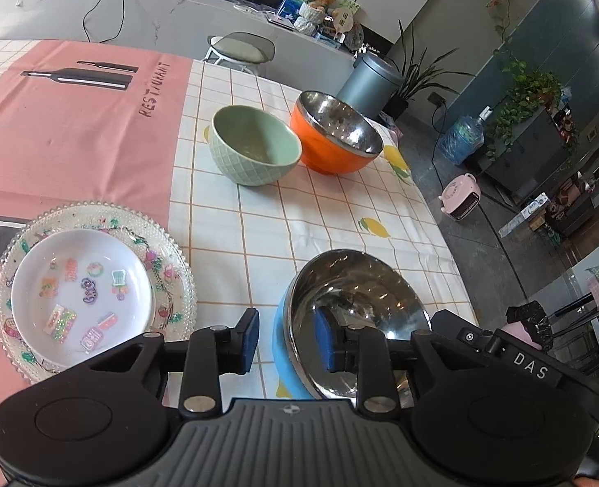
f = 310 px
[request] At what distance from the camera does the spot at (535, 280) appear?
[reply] 1931 millimeters
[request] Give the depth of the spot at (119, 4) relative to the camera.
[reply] 870 millimeters
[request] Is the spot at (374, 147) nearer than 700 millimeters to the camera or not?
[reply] Yep
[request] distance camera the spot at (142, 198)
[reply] 246 millimeters
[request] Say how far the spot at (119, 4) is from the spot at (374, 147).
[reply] 1382 millimeters
